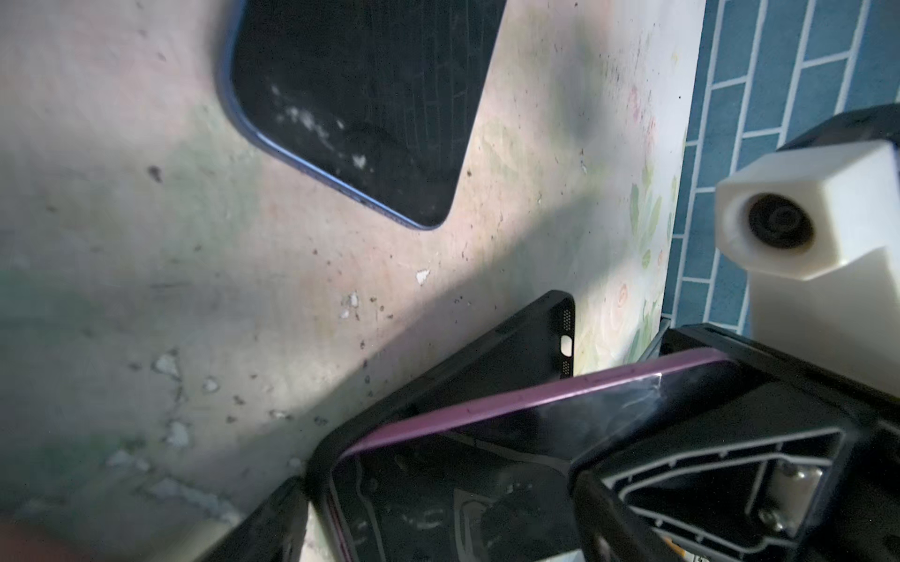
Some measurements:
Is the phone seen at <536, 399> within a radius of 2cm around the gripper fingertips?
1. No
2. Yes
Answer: 1
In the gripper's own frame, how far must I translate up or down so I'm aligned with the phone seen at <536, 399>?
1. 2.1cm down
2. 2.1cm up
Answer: 2
